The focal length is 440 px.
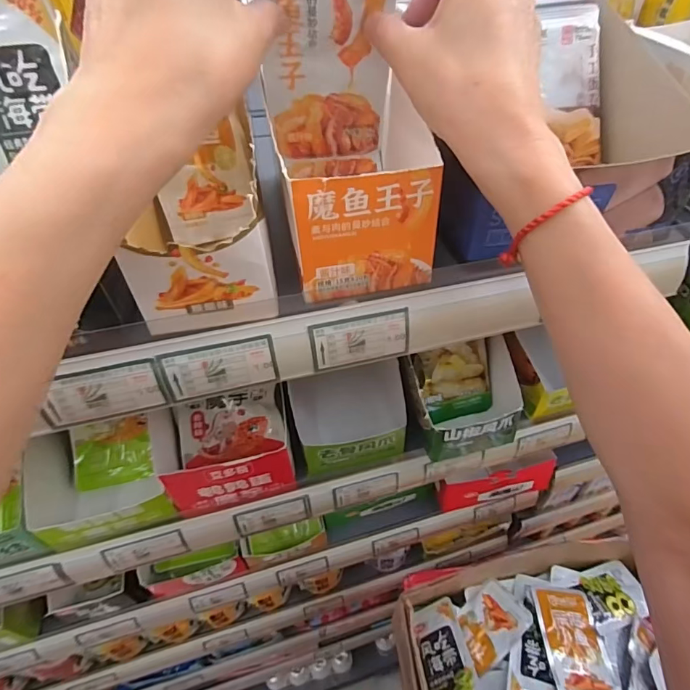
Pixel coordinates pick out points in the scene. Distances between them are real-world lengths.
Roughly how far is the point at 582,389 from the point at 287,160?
247 millimetres

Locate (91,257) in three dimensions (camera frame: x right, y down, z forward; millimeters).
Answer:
(-93, -32, 170)

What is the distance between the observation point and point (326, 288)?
266 mm

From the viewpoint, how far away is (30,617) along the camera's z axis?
49.9cm

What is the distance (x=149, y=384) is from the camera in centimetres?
26.2

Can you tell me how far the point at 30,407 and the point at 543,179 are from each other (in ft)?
0.746

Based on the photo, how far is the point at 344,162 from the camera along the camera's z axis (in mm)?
334

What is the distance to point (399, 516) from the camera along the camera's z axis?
0.576 m

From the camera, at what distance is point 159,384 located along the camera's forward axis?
0.867ft

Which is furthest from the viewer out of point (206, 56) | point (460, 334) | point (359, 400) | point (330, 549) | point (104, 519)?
point (330, 549)

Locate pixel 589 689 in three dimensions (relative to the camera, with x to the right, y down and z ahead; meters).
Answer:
(0.256, 0.359, 0.451)

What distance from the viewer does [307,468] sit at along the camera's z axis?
39.8cm

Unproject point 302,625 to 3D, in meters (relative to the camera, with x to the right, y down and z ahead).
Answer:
(-0.074, 0.506, 0.821)

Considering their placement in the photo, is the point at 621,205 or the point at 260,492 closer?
the point at 621,205

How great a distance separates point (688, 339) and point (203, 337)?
0.809 feet

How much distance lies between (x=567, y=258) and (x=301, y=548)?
46.4cm

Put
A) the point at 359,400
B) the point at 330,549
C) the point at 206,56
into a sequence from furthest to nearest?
the point at 330,549 > the point at 359,400 > the point at 206,56

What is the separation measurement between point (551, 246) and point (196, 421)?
1.060 feet

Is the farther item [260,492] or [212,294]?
[260,492]

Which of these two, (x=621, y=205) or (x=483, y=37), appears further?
(x=621, y=205)

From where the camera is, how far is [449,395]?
1.364ft

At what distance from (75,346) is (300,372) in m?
0.121

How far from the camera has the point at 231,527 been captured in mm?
402
